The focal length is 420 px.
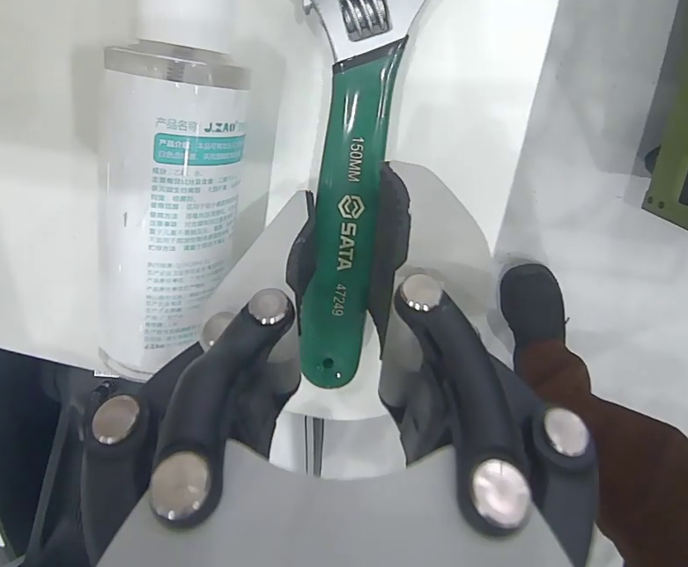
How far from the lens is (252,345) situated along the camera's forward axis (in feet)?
0.28

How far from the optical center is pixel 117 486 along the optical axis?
0.07 meters

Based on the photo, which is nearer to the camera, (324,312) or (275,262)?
(275,262)

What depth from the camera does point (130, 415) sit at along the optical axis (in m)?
0.07

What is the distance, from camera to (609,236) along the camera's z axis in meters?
0.72

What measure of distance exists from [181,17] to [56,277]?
0.396ft

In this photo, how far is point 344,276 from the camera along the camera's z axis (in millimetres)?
131

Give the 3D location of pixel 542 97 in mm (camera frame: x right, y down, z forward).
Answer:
(319, -295, 635)

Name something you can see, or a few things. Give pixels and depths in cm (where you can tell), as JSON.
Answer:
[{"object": "wrench", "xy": [366, 122], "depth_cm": 11.1}, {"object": "spray bottle", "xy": [177, 146]}]

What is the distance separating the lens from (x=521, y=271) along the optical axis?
75.0 cm

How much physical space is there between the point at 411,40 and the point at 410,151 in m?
0.03

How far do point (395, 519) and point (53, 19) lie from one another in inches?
6.65

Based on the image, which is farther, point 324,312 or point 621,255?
point 621,255

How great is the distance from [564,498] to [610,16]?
0.77m

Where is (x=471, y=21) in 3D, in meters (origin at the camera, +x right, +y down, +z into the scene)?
(0.037, -0.075, 0.111)

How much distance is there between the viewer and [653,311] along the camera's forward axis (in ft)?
2.54

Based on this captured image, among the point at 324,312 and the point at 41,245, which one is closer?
the point at 324,312

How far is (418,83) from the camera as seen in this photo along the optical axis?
0.12 metres
